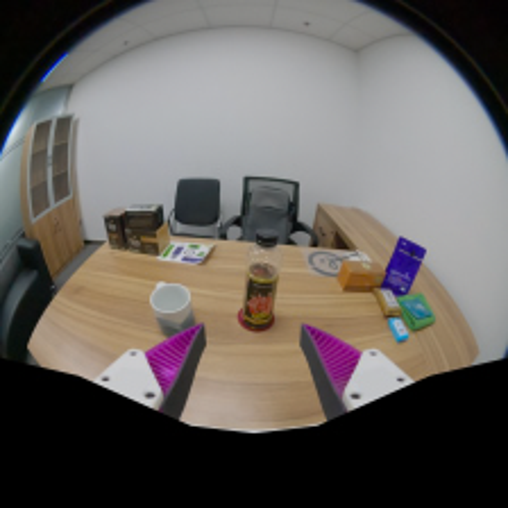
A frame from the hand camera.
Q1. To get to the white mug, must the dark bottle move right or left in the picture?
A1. Left

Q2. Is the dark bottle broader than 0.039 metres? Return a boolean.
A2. True

